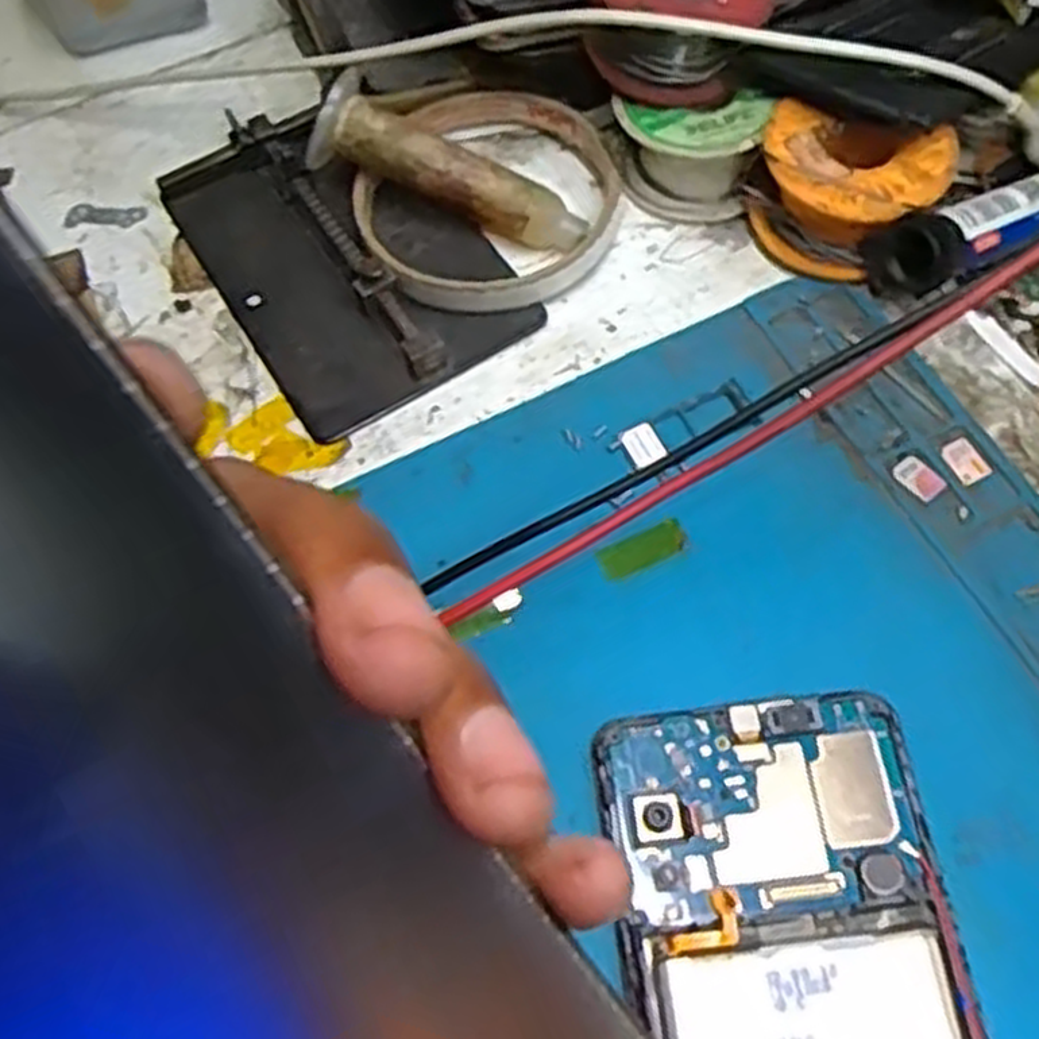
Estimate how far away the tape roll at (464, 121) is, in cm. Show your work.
Opposite edges: (351, 202), (620, 202)
Physical size ≈ 8.5 cm
Apparent size = 620 − 351 = 269 px
Focal length ≈ 1050 px
Distance from the camera = focal length × physical size ÷ apparent size = 1050 × 8.5 ÷ 269 = 33.2 cm
